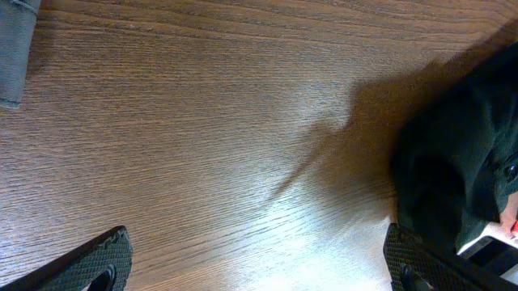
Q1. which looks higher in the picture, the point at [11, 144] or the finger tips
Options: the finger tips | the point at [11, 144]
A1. the point at [11, 144]

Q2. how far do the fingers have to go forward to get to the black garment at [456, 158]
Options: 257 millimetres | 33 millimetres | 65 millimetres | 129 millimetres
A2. 129 millimetres

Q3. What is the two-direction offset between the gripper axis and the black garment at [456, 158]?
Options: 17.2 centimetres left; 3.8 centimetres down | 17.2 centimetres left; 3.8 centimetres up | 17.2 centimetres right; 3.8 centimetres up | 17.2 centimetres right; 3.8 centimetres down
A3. 17.2 centimetres right; 3.8 centimetres down

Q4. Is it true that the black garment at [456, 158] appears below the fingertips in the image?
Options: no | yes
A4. no

